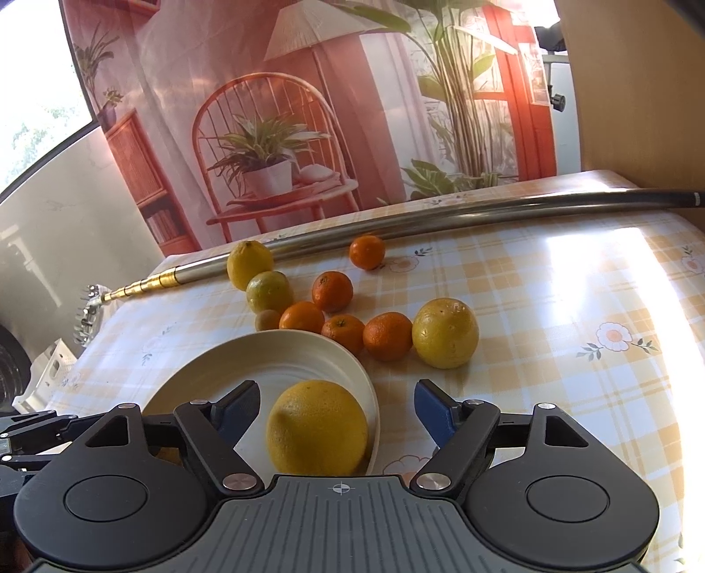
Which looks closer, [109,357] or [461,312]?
[461,312]

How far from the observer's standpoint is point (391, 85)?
59.6 cm

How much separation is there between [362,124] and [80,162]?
1111mm

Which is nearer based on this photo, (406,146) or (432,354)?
(432,354)

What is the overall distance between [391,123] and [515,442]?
739 mm

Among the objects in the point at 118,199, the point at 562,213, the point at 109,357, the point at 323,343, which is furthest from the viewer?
the point at 118,199

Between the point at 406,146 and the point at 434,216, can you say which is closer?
the point at 434,216

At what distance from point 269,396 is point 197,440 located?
175 mm

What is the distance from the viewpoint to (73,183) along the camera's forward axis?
928mm

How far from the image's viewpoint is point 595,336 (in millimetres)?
185

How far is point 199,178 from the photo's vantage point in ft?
2.754

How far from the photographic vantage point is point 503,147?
608 millimetres

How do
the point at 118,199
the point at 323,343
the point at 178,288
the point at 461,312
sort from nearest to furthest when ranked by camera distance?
the point at 461,312, the point at 323,343, the point at 178,288, the point at 118,199

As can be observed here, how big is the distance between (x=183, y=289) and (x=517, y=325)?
1.477 ft

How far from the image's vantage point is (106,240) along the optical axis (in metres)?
1.105

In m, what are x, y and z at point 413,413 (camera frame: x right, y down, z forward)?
(0.048, 0.067, 0.198)

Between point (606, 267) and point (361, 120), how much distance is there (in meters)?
0.621

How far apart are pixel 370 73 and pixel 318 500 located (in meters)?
0.767

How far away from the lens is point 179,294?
0.465m

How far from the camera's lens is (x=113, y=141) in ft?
2.569

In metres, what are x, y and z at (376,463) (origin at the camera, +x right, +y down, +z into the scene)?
(0.023, 0.091, 0.178)

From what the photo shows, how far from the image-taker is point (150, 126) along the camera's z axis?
0.740m

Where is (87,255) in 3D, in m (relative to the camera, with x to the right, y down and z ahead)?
(-1.049, -0.220, 1.076)
